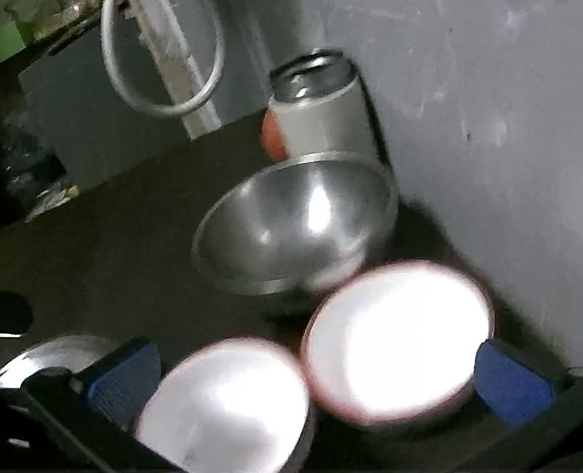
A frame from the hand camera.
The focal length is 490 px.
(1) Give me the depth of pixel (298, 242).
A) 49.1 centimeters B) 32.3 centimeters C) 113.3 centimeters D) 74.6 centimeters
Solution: B)
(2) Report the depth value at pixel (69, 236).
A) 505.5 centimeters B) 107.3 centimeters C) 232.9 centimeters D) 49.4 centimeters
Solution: D)
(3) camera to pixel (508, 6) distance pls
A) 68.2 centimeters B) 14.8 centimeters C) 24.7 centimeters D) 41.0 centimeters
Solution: B)
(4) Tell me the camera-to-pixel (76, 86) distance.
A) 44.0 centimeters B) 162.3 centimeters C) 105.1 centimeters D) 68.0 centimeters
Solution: C)
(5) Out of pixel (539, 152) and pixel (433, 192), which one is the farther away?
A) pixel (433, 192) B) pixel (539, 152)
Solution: A)
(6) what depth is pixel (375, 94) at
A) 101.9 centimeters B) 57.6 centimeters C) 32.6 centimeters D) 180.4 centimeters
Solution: C)
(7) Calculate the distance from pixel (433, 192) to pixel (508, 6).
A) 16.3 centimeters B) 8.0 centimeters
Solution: A)
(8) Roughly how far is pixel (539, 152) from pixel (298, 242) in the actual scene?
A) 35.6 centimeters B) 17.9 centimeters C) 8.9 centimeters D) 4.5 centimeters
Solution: B)
